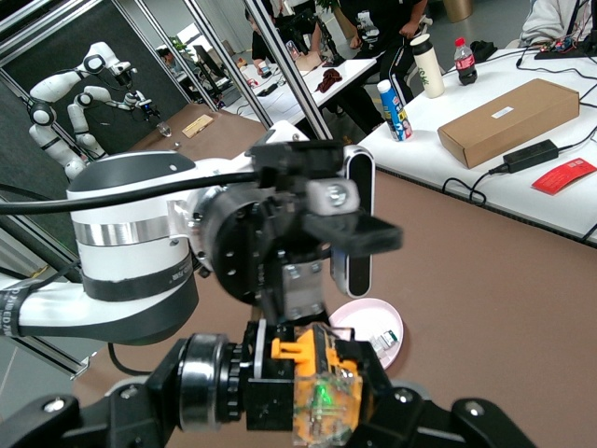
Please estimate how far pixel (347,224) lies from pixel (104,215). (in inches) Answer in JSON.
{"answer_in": 7.7}
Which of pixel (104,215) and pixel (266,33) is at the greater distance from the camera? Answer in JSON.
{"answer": "pixel (266,33)"}
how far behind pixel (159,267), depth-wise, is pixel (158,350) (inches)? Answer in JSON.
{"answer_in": 30.1}
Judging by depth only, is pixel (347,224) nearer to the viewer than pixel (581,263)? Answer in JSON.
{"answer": true}
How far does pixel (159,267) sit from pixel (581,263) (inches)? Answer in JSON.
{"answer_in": 27.9}
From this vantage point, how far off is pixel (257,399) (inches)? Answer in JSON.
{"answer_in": 4.8}
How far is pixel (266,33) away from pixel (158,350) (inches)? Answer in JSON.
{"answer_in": 39.2}
